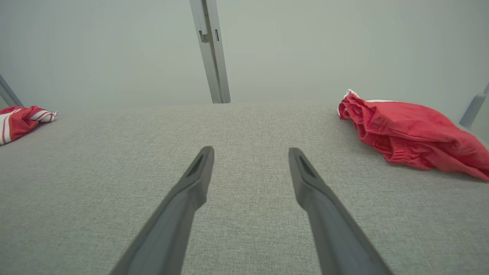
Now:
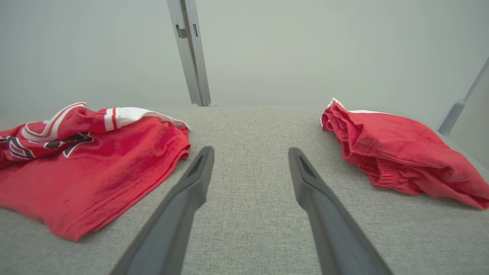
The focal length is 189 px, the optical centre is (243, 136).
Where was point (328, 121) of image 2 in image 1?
[345, 110]
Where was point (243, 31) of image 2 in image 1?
[260, 33]
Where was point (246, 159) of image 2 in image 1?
[272, 143]
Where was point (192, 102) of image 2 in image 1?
[213, 102]
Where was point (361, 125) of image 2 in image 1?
[374, 107]
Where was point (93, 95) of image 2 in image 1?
[123, 98]
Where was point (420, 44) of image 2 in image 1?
[435, 38]
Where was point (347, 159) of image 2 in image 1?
[363, 140]
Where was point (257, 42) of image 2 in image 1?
[274, 43]
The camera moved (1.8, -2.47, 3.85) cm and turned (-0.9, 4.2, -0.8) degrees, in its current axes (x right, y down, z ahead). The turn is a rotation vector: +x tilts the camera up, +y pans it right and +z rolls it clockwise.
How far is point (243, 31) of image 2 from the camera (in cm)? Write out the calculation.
Same point in image 1: (260, 33)
Lens distortion: small
With the camera's turn undone = (260, 33) rotated by (0.9, -4.2, 0.8) degrees = (248, 30)
Shift in x = 248 − 243 = 5 px, too small to triangulate
Depth by eye ≈ 58.3 cm
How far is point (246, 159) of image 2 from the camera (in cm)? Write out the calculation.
Same point in image 1: (272, 143)
Lens distortion: small
With the camera's turn undone = (272, 143) rotated by (0.9, -4.2, 0.8) degrees = (258, 140)
Shift in y = 140 − 159 = -19 px
Pixels from centre = 140 − 136 = 4 px
Depth = (focal length × move down − pixels from centre × move ahead) ÷ shift = (189 × (-2.47) − 4 × 3.85) ÷ (-19) = (-466.83 − 15.4) ÷ (-19) = -482.23 ÷ (-19) = 25.4 cm
